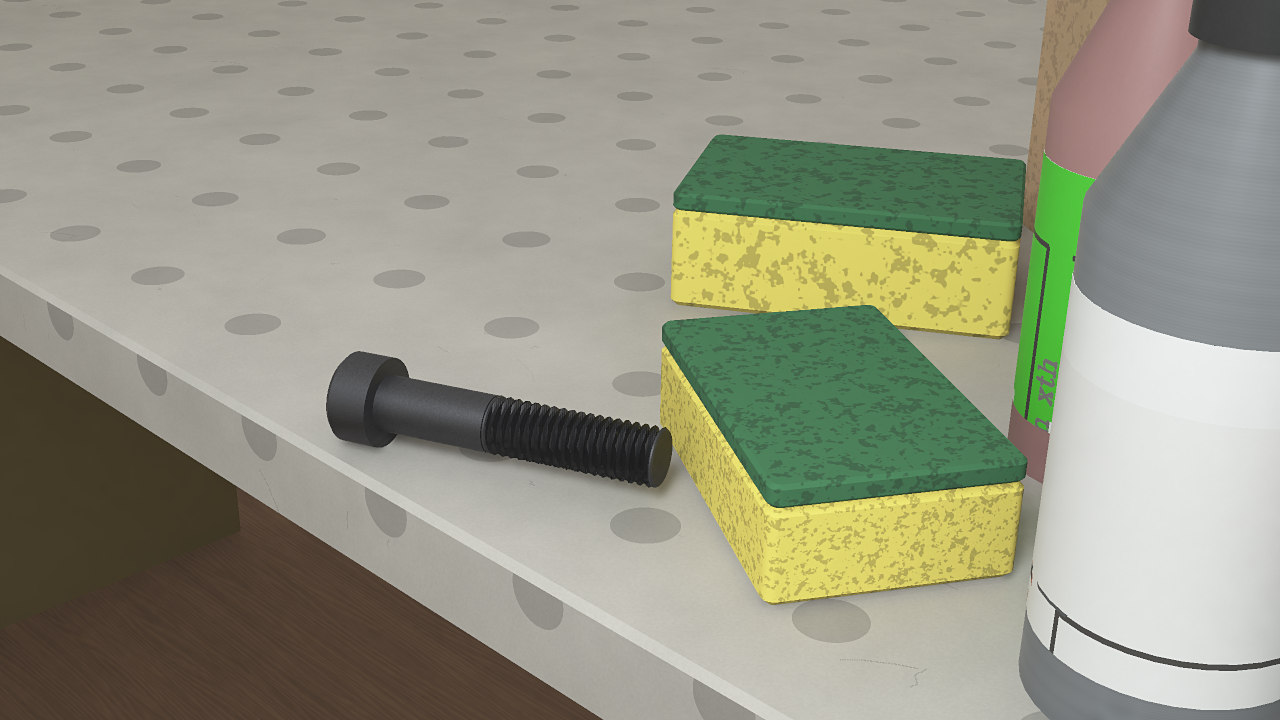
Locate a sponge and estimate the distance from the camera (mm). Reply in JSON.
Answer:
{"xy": [837, 454], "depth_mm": 359}

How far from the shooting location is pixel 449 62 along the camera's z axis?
82.7cm

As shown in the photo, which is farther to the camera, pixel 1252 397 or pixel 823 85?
pixel 823 85

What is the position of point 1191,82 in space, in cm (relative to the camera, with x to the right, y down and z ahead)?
(9.8, -4.9, 27.7)

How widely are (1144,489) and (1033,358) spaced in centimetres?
12.2

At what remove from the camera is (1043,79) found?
0.580 m

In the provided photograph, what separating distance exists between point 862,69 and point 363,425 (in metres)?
0.487

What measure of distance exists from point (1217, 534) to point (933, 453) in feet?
0.275

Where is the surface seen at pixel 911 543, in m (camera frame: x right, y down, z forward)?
(0.062, 0.042, 0.360)

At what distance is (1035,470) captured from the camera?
416 mm

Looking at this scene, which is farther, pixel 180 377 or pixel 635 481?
pixel 180 377

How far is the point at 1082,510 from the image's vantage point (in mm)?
302

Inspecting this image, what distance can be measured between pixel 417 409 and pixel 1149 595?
19.6 cm

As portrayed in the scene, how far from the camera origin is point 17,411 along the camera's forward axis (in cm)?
191.2

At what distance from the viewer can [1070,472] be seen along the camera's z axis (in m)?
0.304

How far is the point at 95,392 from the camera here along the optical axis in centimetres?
51.6

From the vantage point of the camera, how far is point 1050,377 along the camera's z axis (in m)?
0.404

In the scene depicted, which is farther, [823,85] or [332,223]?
[823,85]
